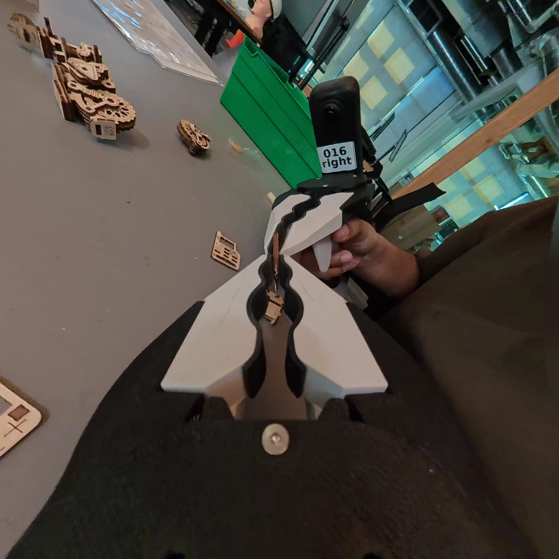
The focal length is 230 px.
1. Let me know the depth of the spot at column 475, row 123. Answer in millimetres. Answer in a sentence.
Along the camera's viewing axis, the spot at column 475, row 123 is 4342mm out.
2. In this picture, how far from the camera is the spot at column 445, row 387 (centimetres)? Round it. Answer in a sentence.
The depth of the spot at column 445, row 387 is 20cm.
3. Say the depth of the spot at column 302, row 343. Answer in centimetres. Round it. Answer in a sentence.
Seen from the camera, the spot at column 302, row 343 lies at a depth of 8cm.
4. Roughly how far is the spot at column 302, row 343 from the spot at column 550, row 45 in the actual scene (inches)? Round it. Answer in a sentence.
Taking depth into account, the spot at column 302, row 343 and the spot at column 550, row 45 are 174in apart.
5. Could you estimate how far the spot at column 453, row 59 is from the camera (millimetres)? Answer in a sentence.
The camera sees the spot at column 453, row 59 at a depth of 4239mm.
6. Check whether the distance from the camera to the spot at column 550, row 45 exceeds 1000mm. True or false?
true
